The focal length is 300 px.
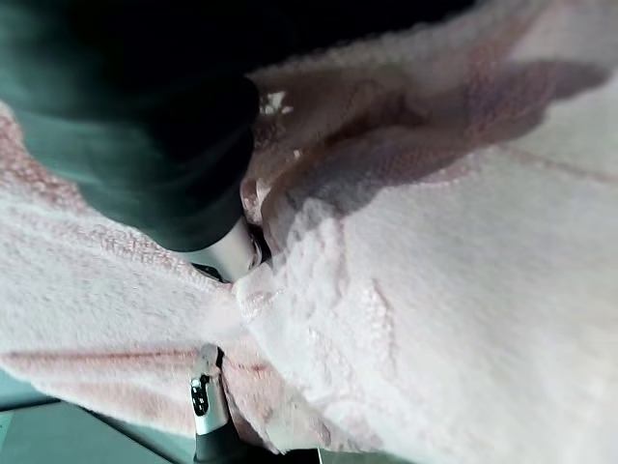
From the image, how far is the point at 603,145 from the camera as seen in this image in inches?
3.99

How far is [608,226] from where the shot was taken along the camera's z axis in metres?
0.104

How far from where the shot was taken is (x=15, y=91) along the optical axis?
1.86 inches

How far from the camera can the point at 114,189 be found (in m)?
0.065

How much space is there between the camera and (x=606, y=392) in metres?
0.108

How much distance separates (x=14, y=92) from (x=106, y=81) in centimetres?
1.9

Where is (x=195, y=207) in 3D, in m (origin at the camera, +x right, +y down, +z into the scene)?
(-0.026, -0.011, 0.082)

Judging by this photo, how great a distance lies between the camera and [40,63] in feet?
0.132

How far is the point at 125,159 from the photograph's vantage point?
0.055 meters

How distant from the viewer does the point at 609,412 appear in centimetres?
10.8

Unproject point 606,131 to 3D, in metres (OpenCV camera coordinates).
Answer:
(0.102, -0.038, 0.098)

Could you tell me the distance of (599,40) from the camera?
0.341 feet

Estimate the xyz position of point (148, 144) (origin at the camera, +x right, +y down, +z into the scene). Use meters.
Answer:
(-0.025, -0.018, 0.053)

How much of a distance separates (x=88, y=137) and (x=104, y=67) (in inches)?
0.56
